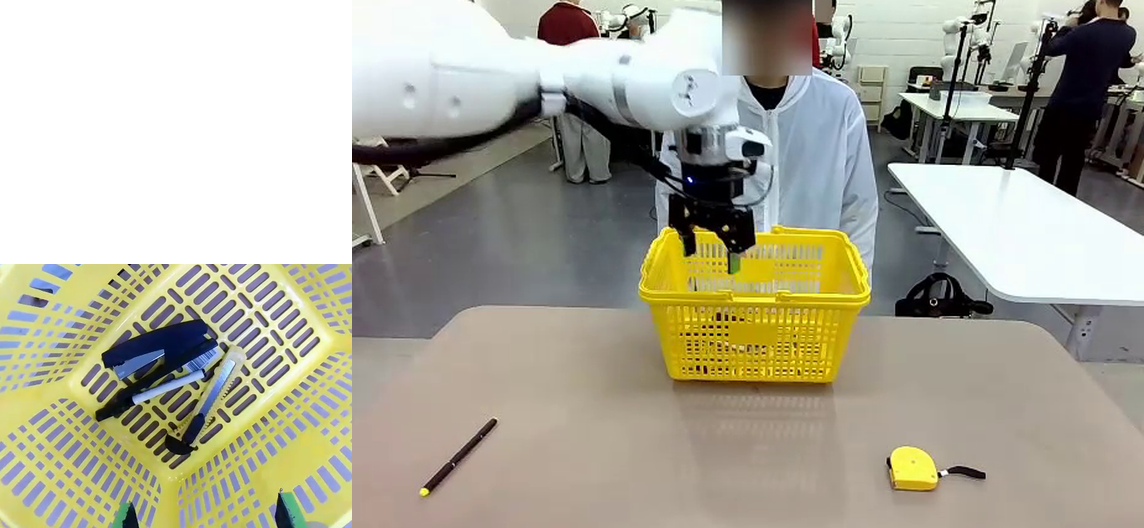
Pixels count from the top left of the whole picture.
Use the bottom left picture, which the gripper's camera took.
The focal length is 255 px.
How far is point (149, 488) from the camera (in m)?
0.290
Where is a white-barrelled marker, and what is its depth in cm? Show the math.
Pixel: (167, 386)
Edges: (132, 400), (204, 372)
Size in the image = sqrt((204 - 132)**2 + (400 - 372)**2) = 77 px
True size ~ 8.4 cm
Depth = focal length * true size / size in the image = 255 * 8.4 / 77 = 27.8 cm
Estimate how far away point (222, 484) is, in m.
0.255
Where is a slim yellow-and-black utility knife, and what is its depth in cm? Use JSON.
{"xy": [208, 404], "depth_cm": 28.2}
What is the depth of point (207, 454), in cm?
31.2
